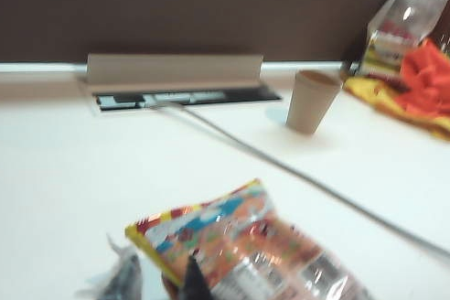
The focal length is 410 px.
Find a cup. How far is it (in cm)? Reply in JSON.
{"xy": [316, 89], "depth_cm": 67.1}
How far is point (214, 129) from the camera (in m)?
0.67
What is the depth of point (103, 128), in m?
0.61
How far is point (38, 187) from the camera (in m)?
0.47
